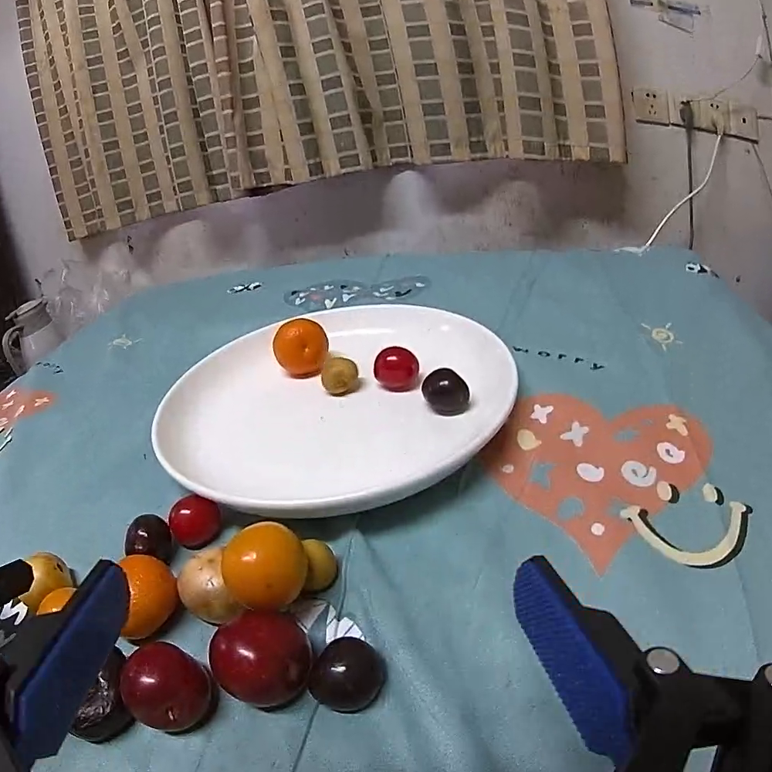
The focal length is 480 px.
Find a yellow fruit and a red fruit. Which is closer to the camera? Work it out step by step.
Yellow fruit: pixel (320, 574), depth ≈ 21.8 cm
Red fruit: pixel (260, 655), depth ≈ 16.8 cm
Depths: 16.8 < 21.8
Closer: red fruit
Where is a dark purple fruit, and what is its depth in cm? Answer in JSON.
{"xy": [346, 679], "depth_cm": 16.7}
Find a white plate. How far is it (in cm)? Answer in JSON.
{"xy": [255, 438], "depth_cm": 33.7}
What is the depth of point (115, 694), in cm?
17.3
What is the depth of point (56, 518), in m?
0.310
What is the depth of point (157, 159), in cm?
104.6
